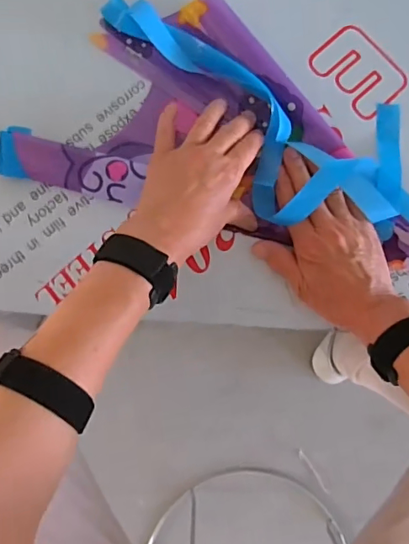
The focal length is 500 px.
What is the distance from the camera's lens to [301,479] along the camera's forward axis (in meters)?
0.922

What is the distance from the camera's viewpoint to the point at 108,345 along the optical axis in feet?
1.119

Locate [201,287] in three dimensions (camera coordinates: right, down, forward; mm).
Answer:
(-3, 13, 491)

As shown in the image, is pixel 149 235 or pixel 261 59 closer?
pixel 149 235

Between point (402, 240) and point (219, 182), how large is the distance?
19.1 cm

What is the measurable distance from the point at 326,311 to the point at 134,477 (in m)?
0.615

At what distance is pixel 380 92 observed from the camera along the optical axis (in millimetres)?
491

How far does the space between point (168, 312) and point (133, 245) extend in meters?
0.130

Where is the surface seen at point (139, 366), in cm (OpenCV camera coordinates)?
(-11.9, 16.8, 94.8)

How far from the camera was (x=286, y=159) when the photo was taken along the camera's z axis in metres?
0.478

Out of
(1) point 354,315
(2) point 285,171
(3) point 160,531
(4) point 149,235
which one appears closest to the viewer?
(4) point 149,235

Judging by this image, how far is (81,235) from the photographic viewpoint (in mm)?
490

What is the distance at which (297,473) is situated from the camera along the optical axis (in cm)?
93.3

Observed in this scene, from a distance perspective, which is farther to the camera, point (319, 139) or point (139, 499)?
point (139, 499)

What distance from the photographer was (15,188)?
19.23 inches

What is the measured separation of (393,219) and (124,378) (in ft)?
2.020

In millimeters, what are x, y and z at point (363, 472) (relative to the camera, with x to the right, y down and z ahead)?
(280, 348, 918)

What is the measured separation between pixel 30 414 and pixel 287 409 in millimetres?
714

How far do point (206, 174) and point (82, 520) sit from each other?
309mm

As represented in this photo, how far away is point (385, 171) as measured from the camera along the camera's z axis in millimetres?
481

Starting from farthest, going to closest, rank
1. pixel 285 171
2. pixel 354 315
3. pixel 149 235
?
pixel 285 171, pixel 354 315, pixel 149 235

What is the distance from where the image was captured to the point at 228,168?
16.57 inches

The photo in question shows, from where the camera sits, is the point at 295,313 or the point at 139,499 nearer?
the point at 295,313
